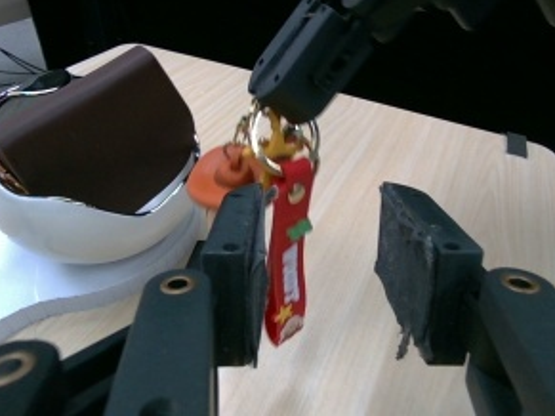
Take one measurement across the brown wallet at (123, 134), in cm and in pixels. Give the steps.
Physical size ~ 11.0 cm
Opposite edges: (4, 183), (188, 108)
Apparent size = sqrt((188 - 4)**2 + (183 - 108)**2) = 199 px
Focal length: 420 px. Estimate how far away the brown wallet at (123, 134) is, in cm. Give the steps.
Depth = focal length * physical size / apparent size = 420 * 11.0 / 199 = 23.2 cm
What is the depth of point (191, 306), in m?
0.063
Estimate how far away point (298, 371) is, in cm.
24.2
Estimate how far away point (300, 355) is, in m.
0.249
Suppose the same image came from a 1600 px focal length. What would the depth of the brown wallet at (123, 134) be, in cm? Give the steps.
Depth = focal length * physical size / apparent size = 1600 * 11.0 / 199 = 88.4 cm
